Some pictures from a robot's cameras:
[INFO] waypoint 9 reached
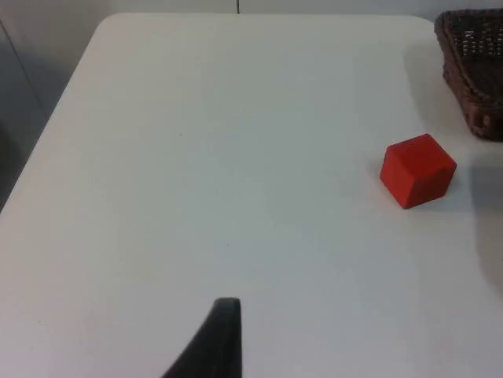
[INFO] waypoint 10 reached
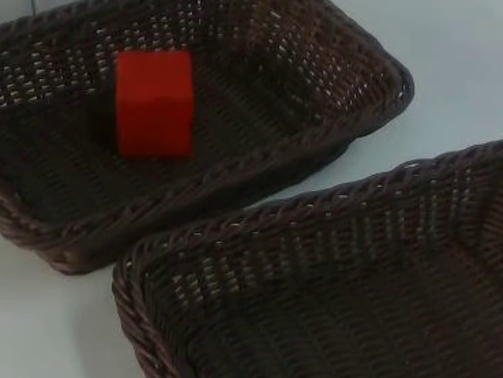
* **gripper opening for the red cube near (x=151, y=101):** 4.9 centimetres.
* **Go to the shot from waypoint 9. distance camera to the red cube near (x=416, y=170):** 46.5 centimetres.
